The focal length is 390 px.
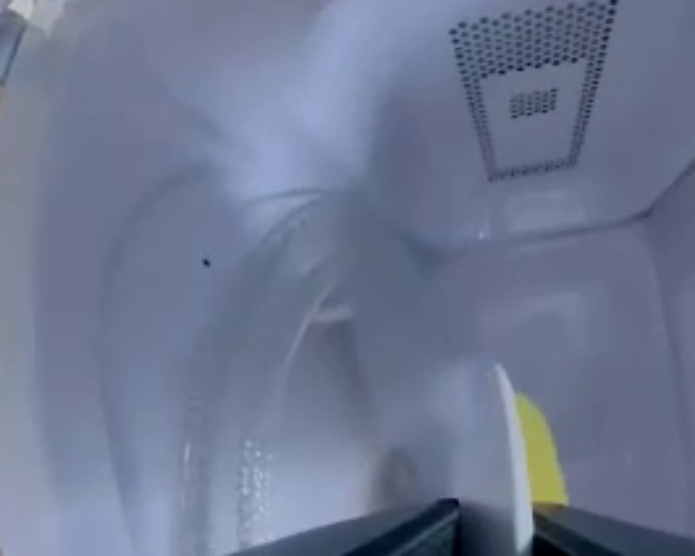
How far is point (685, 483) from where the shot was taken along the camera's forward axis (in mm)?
208

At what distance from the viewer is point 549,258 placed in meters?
0.280

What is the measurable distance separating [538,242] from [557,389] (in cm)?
12.0

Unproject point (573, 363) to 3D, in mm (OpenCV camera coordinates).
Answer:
(173, 67, 269)

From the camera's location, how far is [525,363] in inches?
11.14

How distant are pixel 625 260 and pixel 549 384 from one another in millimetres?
117

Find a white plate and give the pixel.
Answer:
[512,455]

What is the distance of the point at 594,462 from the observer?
25.2cm

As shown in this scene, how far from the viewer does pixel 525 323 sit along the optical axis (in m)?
0.286

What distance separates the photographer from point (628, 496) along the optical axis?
235 millimetres

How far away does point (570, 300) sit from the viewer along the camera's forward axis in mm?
273

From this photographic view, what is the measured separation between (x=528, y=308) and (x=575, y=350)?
0.051m

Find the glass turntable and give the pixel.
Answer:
(281, 347)

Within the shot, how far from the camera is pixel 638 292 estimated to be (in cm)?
24.8

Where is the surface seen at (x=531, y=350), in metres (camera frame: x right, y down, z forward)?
(0.142, 0.057, 0.283)
